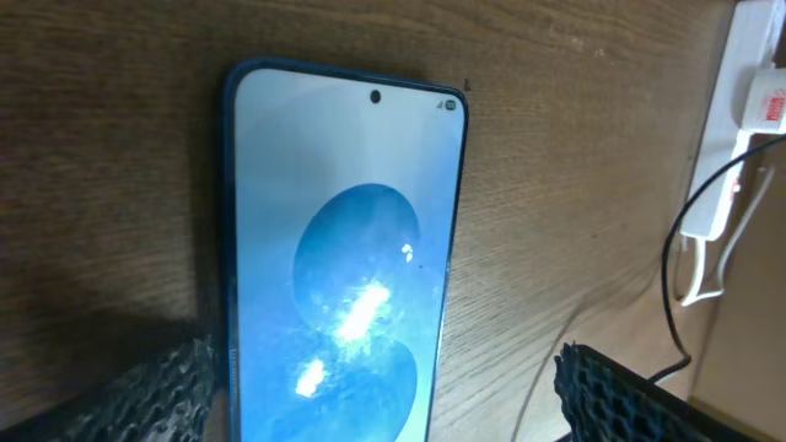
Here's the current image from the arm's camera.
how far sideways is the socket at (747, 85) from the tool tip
right 29.5cm
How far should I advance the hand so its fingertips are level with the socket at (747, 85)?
27.5cm
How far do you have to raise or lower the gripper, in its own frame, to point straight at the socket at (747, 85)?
up 3.0cm
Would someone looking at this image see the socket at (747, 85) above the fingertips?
yes
